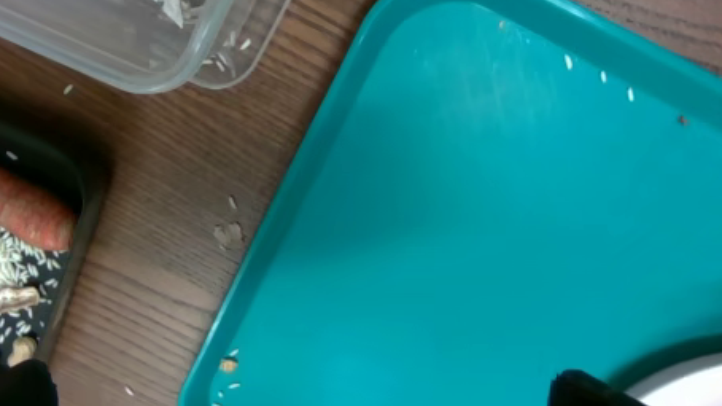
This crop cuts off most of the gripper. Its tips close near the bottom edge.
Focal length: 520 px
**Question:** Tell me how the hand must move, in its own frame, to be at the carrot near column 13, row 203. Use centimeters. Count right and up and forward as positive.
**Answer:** [-14.2, -3.6, 15.5]

